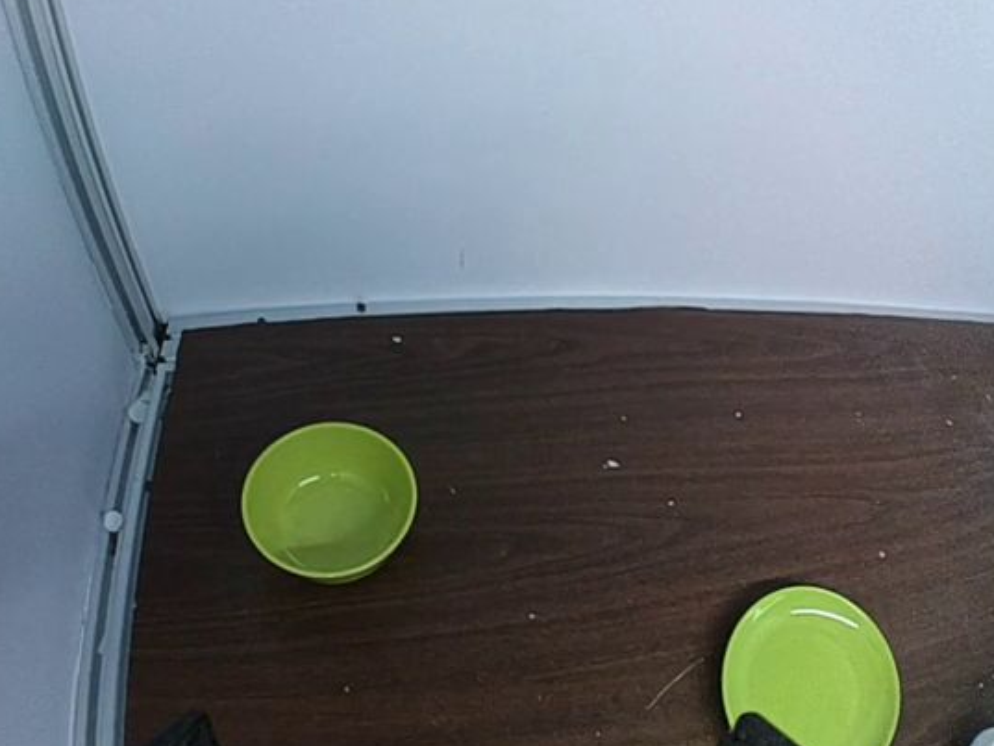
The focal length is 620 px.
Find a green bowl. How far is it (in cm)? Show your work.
Location: (328, 498)
Edges: (249, 474), (409, 527)
Size in the image = sqrt((409 - 249)^2 + (527 - 474)^2) = 169 px
Actual size: about 11.4 cm
Distance from the camera = focal length * actual size / size in the image = 620 * 11.4 / 169 = 41.8 cm
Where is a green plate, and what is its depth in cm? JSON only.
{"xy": [809, 659], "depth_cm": 38.2}
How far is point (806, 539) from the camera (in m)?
0.447
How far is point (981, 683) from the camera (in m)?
0.370
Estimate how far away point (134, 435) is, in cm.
52.2
